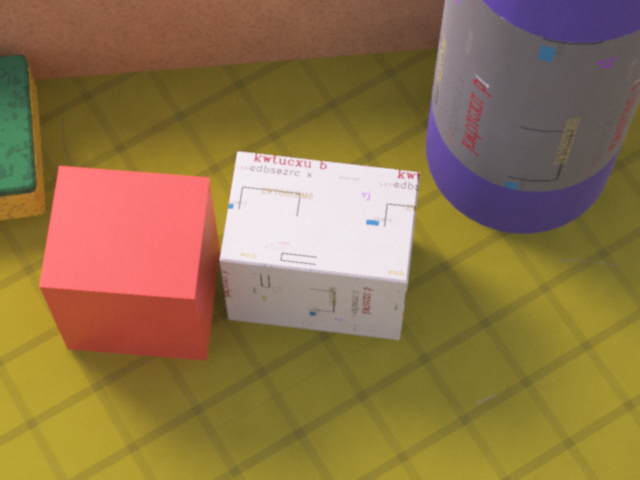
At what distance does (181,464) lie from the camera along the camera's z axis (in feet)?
1.929

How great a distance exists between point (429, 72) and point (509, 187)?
87 millimetres

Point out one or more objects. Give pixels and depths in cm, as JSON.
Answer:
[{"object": "block", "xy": [132, 262], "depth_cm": 54.8}]

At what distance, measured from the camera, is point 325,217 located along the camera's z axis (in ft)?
1.838

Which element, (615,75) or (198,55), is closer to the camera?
(615,75)

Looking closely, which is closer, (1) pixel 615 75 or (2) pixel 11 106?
(1) pixel 615 75

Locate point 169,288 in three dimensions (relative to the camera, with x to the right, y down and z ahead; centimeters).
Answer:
(-5.2, 1.7, 54.4)

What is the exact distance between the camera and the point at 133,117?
2.117 ft

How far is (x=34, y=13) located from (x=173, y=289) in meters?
0.135

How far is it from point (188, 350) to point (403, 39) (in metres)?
0.160

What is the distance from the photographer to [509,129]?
54.8 cm

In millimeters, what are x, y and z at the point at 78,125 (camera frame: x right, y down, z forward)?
(-99, -47, 644)

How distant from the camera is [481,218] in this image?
621 mm

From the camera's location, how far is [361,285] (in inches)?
22.01

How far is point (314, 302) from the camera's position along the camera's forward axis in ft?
1.905

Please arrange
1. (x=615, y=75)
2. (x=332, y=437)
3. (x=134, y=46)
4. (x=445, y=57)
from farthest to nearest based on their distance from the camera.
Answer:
(x=134, y=46)
(x=332, y=437)
(x=445, y=57)
(x=615, y=75)

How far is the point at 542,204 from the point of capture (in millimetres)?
599

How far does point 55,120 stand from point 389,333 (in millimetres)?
165
